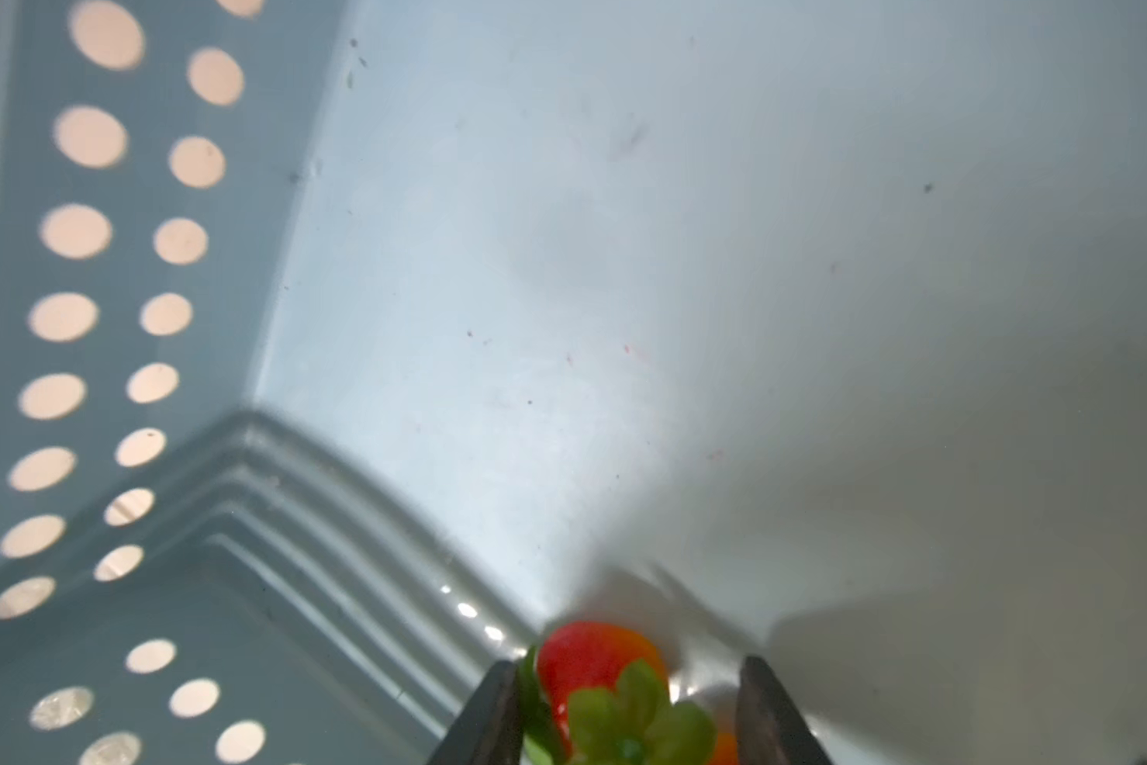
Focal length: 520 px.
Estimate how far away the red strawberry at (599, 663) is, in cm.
9.1
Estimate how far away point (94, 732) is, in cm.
10.4
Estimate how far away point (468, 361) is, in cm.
10.6
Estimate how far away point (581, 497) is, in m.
0.103
